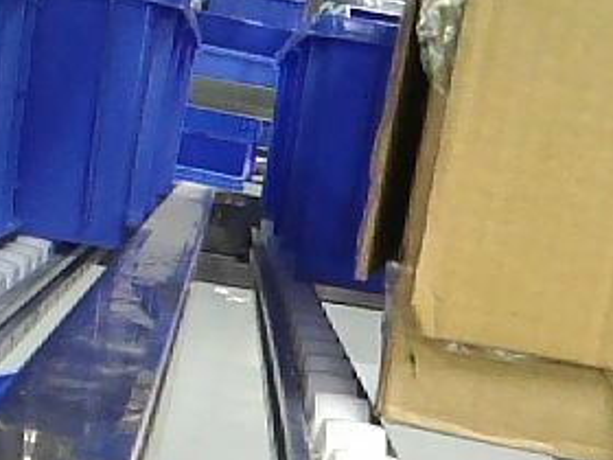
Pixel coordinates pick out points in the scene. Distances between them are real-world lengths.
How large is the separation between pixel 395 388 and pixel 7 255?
0.311 metres

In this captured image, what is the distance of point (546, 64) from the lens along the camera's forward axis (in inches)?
14.41

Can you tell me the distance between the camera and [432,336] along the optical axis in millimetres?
372

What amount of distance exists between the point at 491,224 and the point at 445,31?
6.9 centimetres

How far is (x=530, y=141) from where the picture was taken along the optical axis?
367mm

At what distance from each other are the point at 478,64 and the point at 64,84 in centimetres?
39.4

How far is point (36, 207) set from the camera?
69.3 centimetres

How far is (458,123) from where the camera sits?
368mm

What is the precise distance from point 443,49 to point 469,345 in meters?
0.104

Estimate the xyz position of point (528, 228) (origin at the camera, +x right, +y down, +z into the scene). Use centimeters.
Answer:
(7.5, 0.0, 36.9)

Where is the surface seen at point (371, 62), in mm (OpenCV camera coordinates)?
(45, -120, 780)

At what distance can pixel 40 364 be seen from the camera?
0.306m

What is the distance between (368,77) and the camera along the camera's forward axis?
0.782 meters

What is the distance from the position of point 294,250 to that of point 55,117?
18.1 cm

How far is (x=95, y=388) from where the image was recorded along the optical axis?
298mm

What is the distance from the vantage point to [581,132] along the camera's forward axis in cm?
36.7

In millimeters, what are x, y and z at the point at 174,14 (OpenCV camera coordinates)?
(-89, -143, 716)
